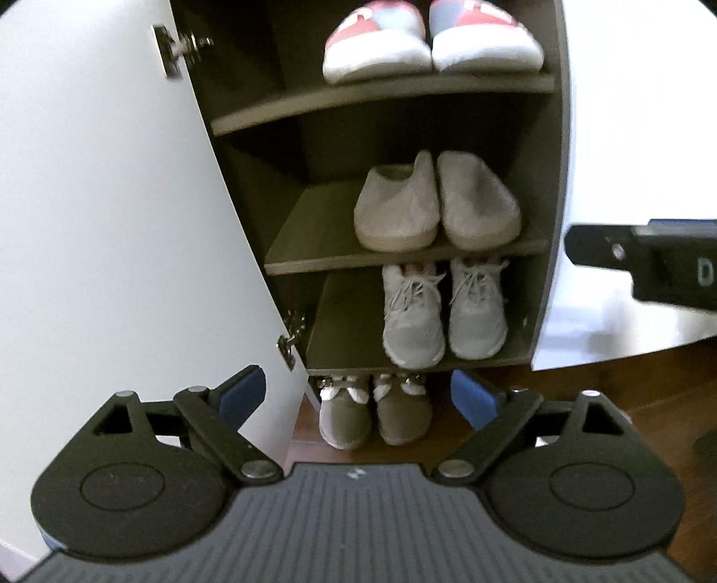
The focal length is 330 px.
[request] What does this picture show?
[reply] A robot gripper faces an open cabinet with pairs of shoes on its shelves.
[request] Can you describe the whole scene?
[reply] An open cabinet with a dark interior and white doors holds pairs of shoes on its shelves, including a red and white pair at the top and grey lace-up shoes lower down. Another pair sits on the brown floor beneath it. A black two-fingered gripper with blue pads is in the foreground.
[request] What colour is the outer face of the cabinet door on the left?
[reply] White
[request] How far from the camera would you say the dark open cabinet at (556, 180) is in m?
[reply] 0.295
